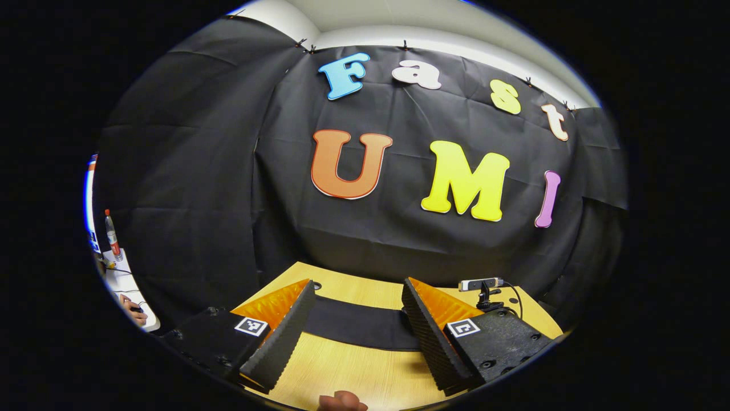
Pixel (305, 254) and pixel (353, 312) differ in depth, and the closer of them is pixel (353, 312).
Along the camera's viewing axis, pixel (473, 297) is sixty centimetres out.
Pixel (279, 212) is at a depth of seventy-three centimetres.
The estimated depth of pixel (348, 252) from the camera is seventy centimetres.
